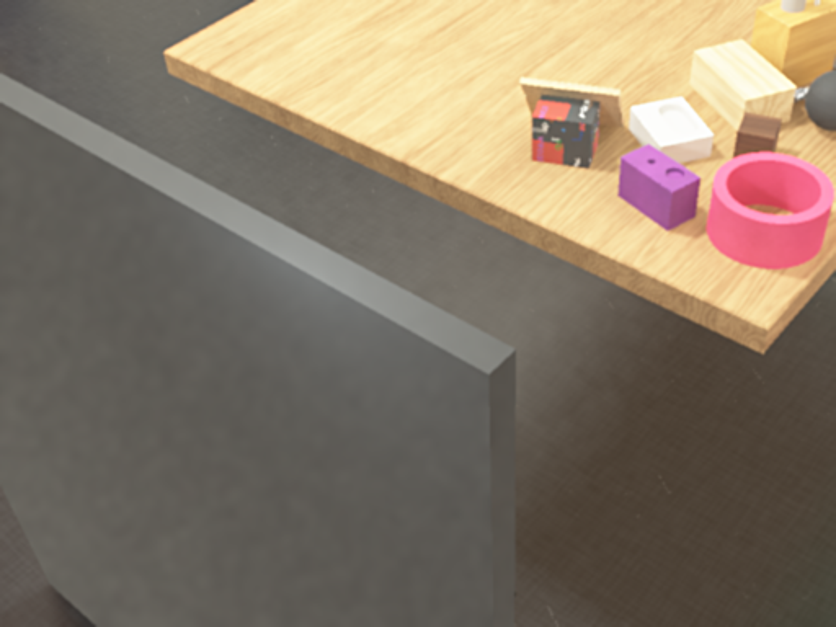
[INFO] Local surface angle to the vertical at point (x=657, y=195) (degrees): 1°
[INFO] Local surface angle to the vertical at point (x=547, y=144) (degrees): 0°
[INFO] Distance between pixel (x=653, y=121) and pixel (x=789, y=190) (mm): 148 mm
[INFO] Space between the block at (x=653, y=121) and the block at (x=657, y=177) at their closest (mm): 26 mm
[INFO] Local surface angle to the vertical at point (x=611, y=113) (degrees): 36°
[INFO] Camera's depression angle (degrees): 43°
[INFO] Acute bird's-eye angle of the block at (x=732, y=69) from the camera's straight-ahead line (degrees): 16°
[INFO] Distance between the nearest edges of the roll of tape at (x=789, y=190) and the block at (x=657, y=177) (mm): 11 mm
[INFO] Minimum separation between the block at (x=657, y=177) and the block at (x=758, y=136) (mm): 83 mm
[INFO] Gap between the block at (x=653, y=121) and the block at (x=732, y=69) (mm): 39 mm
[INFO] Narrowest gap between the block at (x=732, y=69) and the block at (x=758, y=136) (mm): 14 mm
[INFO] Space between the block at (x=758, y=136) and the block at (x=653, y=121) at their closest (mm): 20 mm
